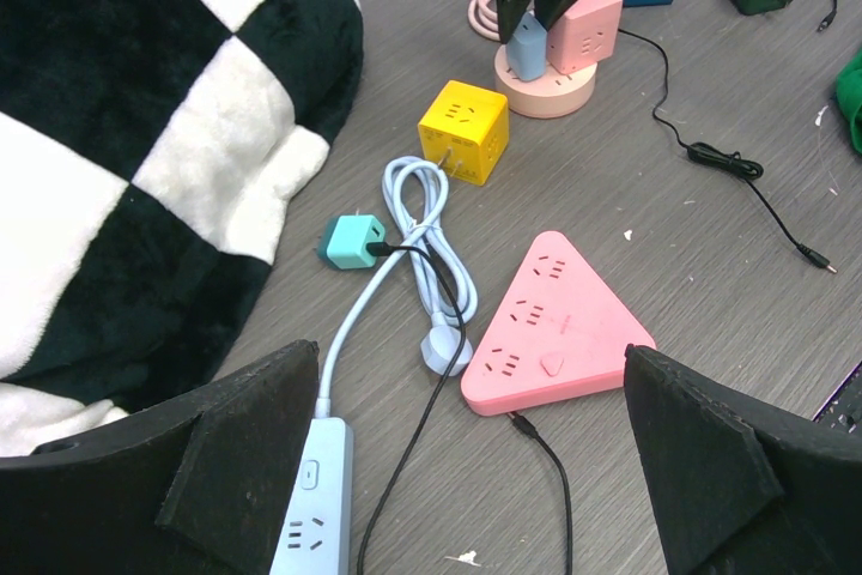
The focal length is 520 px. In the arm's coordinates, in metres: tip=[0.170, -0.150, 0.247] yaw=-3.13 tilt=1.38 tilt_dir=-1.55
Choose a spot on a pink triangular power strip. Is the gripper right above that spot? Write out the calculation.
Pink triangular power strip: pixel (547, 358)
Spot straight below the gripper: (500, 484)
Offset right in the picture ~ 0.035 m
Offset up in the picture ~ 0.075 m
Picture right, in the arm's axes = (cos(yaw), sin(yaw)) = (cos(-3.13), sin(-3.13)) = (-1.000, -0.012)
Picture up, in the arm's axes = (-sin(yaw), cos(yaw)) = (0.012, -1.000)
Move = offset right * picture right + offset up * picture up = 0.035 * (-1.000, -0.012) + 0.075 * (0.012, -1.000) = (-0.034, -0.075) m
Goal = tip + move = (0.170, -0.150) + (-0.034, -0.075) = (0.136, -0.225) m
Distance to move = sqrt((-0.034)**2 + (-0.075)**2) = 0.082 m
Lined up (within 0.02 m)? 0.082 >= 0.02, so no
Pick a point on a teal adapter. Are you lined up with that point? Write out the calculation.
Teal adapter: pixel (353, 232)
Spot straight below the gripper: (500, 484)
Offset right in the picture ~ -0.114 m
Offset up in the picture ~ 0.189 m
Picture right, in the arm's axes = (cos(yaw), sin(yaw)) = (cos(-3.13), sin(-3.13)) = (-1.000, -0.012)
Picture up, in the arm's axes = (-sin(yaw), cos(yaw)) = (0.012, -1.000)
Move = offset right * picture right + offset up * picture up = -0.114 * (-1.000, -0.012) + 0.189 * (0.012, -1.000) = (0.116, -0.188) m
Goal = tip + move = (0.170, -0.150) + (0.116, -0.188) = (0.286, -0.338) m
Distance to move = sqrt(0.116**2 + (-0.188)**2) = 0.221 m
Lined up (within 0.02 m)? 0.221 >= 0.02, so no
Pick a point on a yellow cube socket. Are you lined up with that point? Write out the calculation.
Yellow cube socket: pixel (462, 125)
Spot straight below the gripper: (500, 484)
Offset right in the picture ~ -0.023 m
Offset up in the picture ~ 0.273 m
Picture right, in the arm's axes = (cos(yaw), sin(yaw)) = (cos(-3.13), sin(-3.13)) = (-1.000, -0.012)
Picture up, in the arm's axes = (-sin(yaw), cos(yaw)) = (0.012, -1.000)
Move = offset right * picture right + offset up * picture up = -0.023 * (-1.000, -0.012) + 0.273 * (0.012, -1.000) = (0.026, -0.273) m
Goal = tip + move = (0.170, -0.150) + (0.026, -0.273) = (0.196, -0.423) m
Distance to move = sqrt(0.026**2 + (-0.273)**2) = 0.274 m
Lined up (within 0.02 m)? 0.274 >= 0.02, so no
